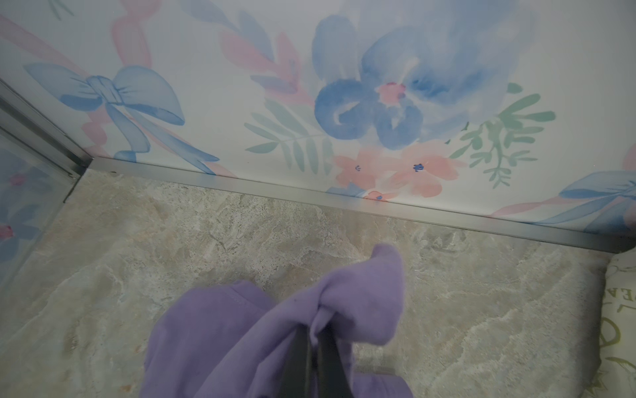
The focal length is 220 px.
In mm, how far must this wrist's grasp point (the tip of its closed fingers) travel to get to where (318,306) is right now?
11

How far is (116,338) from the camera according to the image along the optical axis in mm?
214

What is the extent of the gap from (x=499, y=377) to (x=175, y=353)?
1.014ft

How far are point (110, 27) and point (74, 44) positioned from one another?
4.5 centimetres

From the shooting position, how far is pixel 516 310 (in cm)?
25.0

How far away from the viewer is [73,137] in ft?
0.942

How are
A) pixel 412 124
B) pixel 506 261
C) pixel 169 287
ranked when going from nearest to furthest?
pixel 412 124 < pixel 169 287 < pixel 506 261

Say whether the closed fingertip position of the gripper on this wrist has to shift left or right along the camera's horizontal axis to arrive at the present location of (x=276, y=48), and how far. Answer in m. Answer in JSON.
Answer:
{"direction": "left", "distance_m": 0.027}

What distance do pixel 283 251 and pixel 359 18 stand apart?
211 mm

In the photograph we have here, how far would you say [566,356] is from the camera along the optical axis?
23.4cm

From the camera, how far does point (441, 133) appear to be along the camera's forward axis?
211 mm

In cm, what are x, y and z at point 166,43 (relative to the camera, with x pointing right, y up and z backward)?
(-11.3, 11.6, -17.2)

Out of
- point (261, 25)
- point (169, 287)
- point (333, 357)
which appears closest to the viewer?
point (333, 357)

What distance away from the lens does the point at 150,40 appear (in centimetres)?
17.2

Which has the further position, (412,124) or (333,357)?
(412,124)

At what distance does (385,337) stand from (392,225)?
0.199 meters

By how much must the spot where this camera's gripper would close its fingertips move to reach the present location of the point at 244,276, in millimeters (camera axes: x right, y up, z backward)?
(-74, -23, -151)

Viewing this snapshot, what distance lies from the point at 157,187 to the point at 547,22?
37.9 cm

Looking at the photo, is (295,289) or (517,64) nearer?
(517,64)

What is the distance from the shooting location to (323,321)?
0.292 feet

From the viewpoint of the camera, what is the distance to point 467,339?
0.234 metres

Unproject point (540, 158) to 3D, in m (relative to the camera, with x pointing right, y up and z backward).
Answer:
(0.227, 0.043, -0.222)

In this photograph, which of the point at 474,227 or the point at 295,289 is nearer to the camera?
the point at 295,289

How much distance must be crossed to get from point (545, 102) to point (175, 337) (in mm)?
358

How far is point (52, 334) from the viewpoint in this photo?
0.212 meters

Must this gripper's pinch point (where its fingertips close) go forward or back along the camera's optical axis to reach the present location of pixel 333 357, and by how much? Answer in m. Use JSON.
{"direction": "back", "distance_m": 0.023}

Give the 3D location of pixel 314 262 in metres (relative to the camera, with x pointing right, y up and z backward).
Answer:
(0.001, -0.062, -0.257)
